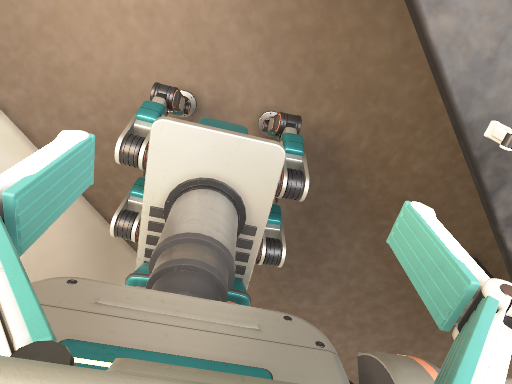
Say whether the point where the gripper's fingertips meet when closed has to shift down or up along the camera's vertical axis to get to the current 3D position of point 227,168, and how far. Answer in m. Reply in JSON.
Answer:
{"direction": "up", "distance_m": 0.053}

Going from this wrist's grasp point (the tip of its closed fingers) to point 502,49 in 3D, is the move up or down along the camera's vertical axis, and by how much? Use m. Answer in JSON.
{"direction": "up", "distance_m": 0.211}

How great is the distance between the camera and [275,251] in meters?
1.01

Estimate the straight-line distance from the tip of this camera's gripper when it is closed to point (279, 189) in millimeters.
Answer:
753

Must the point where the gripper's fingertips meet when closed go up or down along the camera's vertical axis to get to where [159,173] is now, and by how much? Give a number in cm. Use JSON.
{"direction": "up", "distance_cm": 4.2}

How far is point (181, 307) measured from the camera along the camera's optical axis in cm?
45.6

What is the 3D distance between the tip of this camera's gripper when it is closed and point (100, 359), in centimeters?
27.1

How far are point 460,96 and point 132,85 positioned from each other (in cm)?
106.2

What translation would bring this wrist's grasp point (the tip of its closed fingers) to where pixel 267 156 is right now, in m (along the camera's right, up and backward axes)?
(0.028, 0.079, -0.641)

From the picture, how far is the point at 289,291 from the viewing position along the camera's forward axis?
5.654ft

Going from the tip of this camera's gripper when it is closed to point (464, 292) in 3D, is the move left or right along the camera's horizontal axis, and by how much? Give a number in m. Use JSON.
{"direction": "right", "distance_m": 0.074}

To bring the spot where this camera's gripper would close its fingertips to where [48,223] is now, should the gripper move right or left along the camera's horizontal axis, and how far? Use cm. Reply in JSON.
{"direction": "left", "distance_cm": 7.3}

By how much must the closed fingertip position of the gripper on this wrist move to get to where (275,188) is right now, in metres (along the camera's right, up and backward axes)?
(0.048, 0.008, -0.678)

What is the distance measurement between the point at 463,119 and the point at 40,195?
0.63 metres

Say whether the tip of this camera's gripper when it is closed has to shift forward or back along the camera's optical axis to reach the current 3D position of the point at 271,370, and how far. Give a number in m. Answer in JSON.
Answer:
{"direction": "forward", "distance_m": 0.209}

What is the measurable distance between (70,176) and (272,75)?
1205 millimetres

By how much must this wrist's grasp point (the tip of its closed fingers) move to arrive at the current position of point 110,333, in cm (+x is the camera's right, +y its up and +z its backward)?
(-15.0, -14.9, -20.9)

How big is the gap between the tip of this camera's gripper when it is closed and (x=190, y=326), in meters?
0.30

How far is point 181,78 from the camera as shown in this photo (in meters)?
1.27

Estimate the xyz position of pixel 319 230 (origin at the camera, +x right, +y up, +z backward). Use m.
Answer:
(0.273, -0.166, -1.567)
